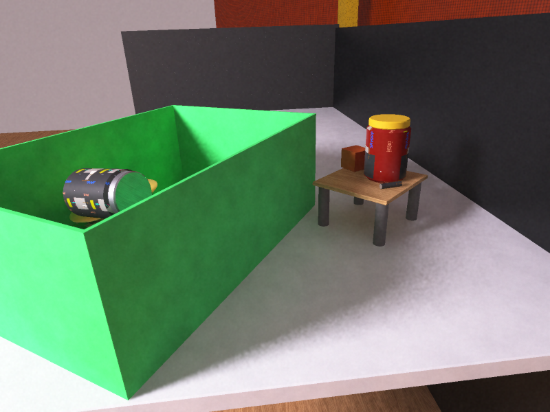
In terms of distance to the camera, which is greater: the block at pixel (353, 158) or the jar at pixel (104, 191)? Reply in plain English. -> The block is further away.
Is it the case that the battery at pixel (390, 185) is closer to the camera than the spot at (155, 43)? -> yes
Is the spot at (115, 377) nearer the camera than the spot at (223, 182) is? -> yes
